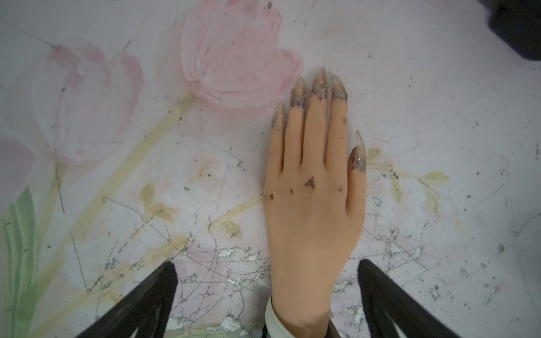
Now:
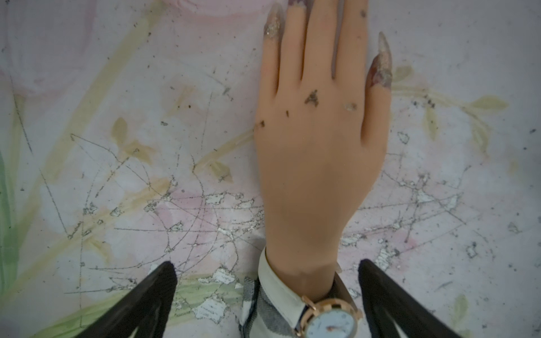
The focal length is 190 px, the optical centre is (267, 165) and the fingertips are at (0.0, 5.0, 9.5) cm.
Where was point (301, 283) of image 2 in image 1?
[304, 333]
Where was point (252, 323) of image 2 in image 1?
out of view
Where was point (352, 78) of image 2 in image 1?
[338, 169]
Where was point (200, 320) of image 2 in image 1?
out of view
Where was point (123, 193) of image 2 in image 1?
[145, 249]
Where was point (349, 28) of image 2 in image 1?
[335, 130]
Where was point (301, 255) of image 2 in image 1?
[302, 305]
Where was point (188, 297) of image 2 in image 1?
out of view
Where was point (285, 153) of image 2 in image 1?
[289, 222]
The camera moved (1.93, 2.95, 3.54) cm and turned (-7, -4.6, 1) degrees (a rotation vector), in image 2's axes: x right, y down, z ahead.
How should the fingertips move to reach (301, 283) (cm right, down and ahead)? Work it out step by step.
Match in image 1: (304, 333)
Lens distortion: small
Corrected for the turn = (304, 333) rotated by (7, 4.6, -1) degrees = (318, 297)
Parallax in x = 318 - 301 = 17 px
Pixels from centre = 318 - 267 = 51 px
Depth = (focal length * move right - pixels from centre * move ahead) / parallax = (190 * 1.93 - 51 * 3.54) / 17 = (366.7 - 180.54) / 17 = 186.16 / 17 = 11.0 cm
Right of the camera ~ 2.0 cm
Down from the camera ~ 6.5 cm
From the fingertips = (right, down, depth) - fingertips = (2.0, 6.5, 11.0) - (0.0, 5.0, 9.5) = (2.0, 1.5, 1.5) cm
Between the fingers? no
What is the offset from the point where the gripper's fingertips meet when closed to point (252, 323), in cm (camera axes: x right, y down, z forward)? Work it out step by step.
Match in image 1: out of view, so can't triangulate
Depth ~ 13.0 cm
Right of the camera ~ -1.0 cm
Down from the camera ~ 10.2 cm
From the fingertips = (right, down, depth) - fingertips = (-1.0, 10.2, 13.0) - (0.0, 5.0, 9.5) = (-1.0, 5.2, 3.5) cm
Between the fingers? no
